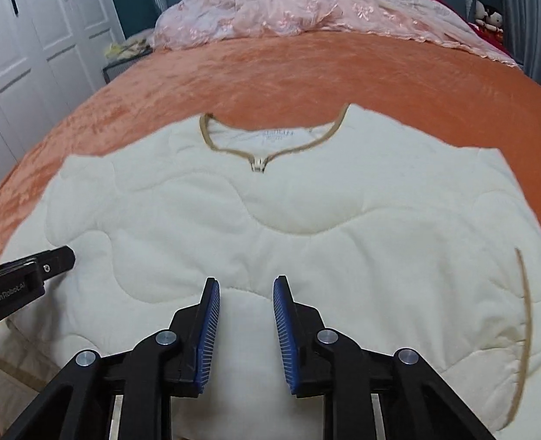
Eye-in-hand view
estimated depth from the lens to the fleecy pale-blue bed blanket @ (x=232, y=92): no fleecy pale-blue bed blanket in this image
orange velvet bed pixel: (x=290, y=71)
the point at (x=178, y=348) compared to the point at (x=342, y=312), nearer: the point at (x=178, y=348)
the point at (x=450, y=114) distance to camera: 33.3 centimetres
